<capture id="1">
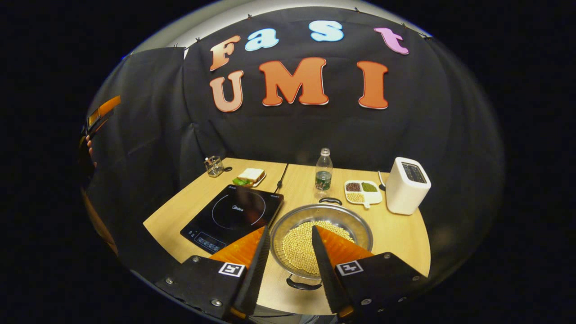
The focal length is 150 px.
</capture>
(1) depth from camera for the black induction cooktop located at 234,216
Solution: 40.7 cm.
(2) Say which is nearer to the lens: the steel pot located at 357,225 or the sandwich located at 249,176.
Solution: The steel pot.
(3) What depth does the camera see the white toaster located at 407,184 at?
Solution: 34.6 cm.
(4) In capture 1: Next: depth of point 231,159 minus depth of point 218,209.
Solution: 53.3 cm.
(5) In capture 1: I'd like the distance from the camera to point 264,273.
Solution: 26.8 cm.
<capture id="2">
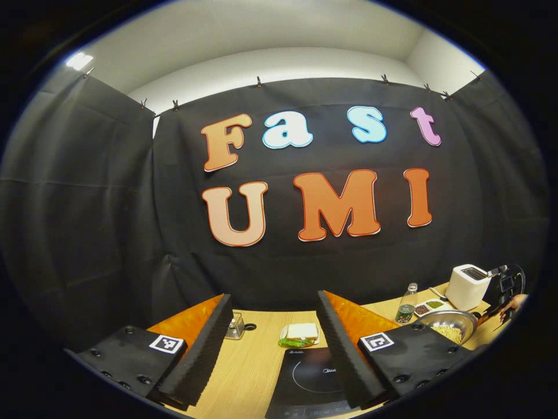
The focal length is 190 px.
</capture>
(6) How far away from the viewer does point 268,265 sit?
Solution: 79.7 cm.
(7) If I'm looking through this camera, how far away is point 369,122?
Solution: 74.3 cm.
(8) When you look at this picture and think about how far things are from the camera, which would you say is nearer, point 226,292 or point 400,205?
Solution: Point 400,205.
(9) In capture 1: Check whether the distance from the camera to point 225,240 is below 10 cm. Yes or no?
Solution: No.
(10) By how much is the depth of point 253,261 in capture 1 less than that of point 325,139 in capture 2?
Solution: 69.9 cm.
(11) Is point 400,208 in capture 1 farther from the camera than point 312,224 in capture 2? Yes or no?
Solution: No.
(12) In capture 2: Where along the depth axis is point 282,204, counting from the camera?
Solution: 79.6 cm.
